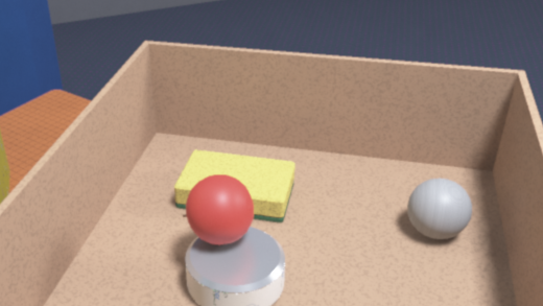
Of the two, the spot at pixel 209,211 and the sponge near 252,171, the one nearest the camera is the spot at pixel 209,211.
The spot at pixel 512,125 has a depth from the camera of 65.6 cm.
The camera sees the ball near 440,208 at a depth of 58.8 cm.
Looking through the camera, the can near 236,274 is about 52.0 cm away.
The direct distance between the spot at pixel 368,70 and the ball near 440,208 works out to 17.4 cm.
